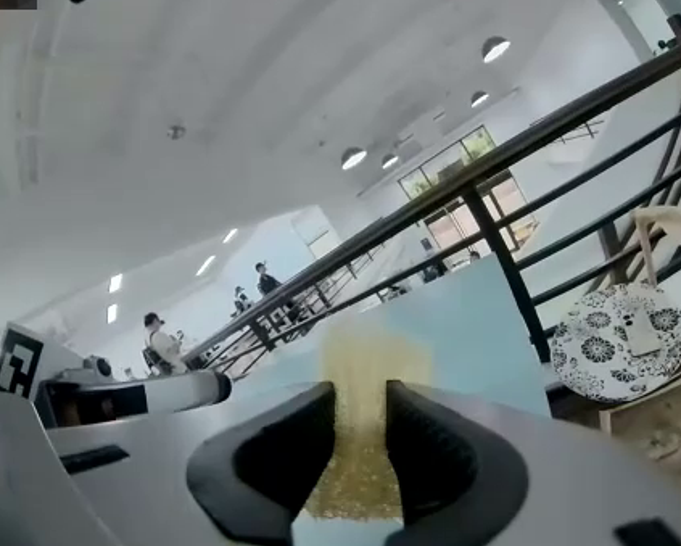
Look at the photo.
Less than 3.3 meters from the camera: is that where the point at x=404, y=147 is?
1. No
2. Yes
1.
Guess how far the point at x=321, y=129 is from the lens.
1. 3.02 meters
2. 6.66 meters
3. 4.48 meters
3.
how far away is the point at x=324, y=57 from the point at x=480, y=78
1. 1.22 meters
2. 3.83 meters
3. 6.79 meters
4. 2.17 meters
2.
Tell me the distance from the viewpoint to the point at x=298, y=358.
1. 0.25 meters
2. 0.51 meters
3. 1.01 meters
4. 0.13 meters
3.
